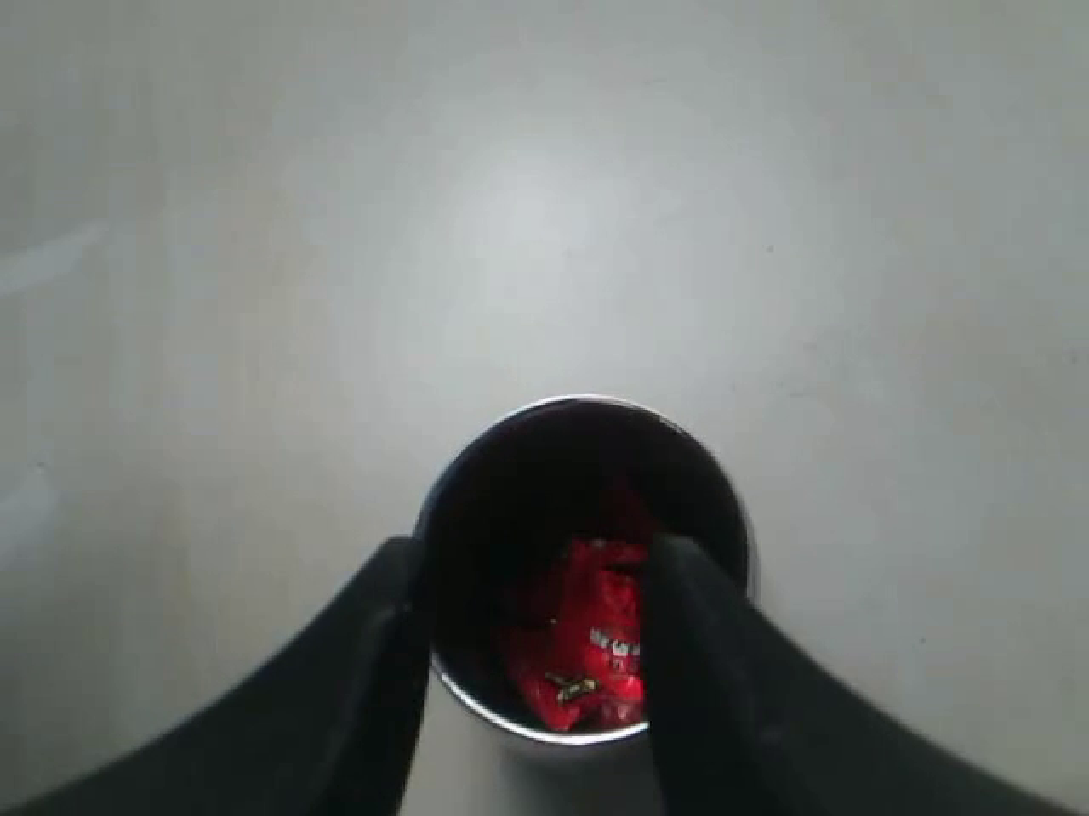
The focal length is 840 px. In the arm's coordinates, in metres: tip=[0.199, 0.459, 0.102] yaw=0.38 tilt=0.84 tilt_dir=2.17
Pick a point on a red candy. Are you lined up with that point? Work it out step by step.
Red candy: at (587, 655)
Spot straight below the gripper: (606, 658)
Offset right in the image ≈ -0.004 m
Offset up in the image ≈ 0.001 m
Image right, in the arm's axes = (cos(yaw), sin(yaw)) = (cos(0.38), sin(0.38)) = (0.929, 0.371)
Image up, in the arm's axes = (-sin(yaw), cos(yaw)) = (-0.371, 0.929)
Move = offset right × image right + offset up × image up = -0.004 × (0.929, 0.371) + 0.001 × (-0.371, 0.929) = (-0.004, -0.001) m
Target = tip + move = (0.199, 0.459) + (-0.004, -0.001) = (0.195, 0.458) m
Distance to move = √((-0.004)² + (-0.001)²) = 0.004 m
Lined up (within 0.02 m)? 0.004 < 0.02, so yes
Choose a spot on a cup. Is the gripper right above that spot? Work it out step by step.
Cup: at (579, 408)
Spot straight below the gripper: (606, 658)
Offset right in the image ≈ -0.001 m
Offset up in the image ≈ 0.047 m
Image right, in the arm's axes = (cos(yaw), sin(yaw)) = (cos(0.38), sin(0.38)) = (0.929, 0.371)
Image up, in the arm's axes = (-sin(yaw), cos(yaw)) = (-0.371, 0.929)
Move = offset right × image right + offset up × image up = -0.001 × (0.929, 0.371) + 0.047 × (-0.371, 0.929) = (-0.018, 0.043) m
Target = tip + move = (0.199, 0.459) + (-0.018, 0.043) = (0.181, 0.502) m
Distance to move = √((-0.018)² + 0.043²) = 0.047 m
Lined up (within 0.02 m)? 0.047 ≥ 0.02, so no
